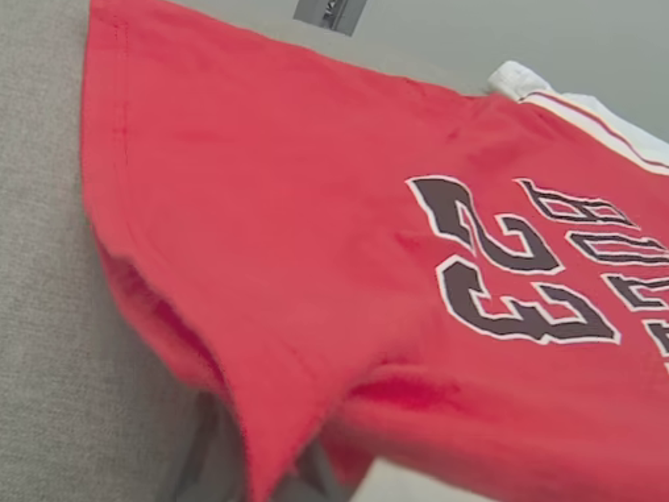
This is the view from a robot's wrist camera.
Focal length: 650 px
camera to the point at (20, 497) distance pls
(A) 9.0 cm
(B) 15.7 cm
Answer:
B
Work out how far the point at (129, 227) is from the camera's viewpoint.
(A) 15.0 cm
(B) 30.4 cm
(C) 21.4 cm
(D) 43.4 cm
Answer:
C
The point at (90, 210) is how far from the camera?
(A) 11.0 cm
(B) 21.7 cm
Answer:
B
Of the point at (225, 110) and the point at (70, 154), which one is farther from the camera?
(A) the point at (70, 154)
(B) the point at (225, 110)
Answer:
B
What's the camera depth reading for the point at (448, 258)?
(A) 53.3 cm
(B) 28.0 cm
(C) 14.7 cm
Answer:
B
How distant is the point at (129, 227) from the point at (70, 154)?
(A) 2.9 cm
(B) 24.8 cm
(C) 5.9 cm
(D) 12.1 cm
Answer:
C
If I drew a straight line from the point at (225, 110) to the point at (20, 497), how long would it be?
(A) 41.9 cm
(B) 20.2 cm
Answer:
B
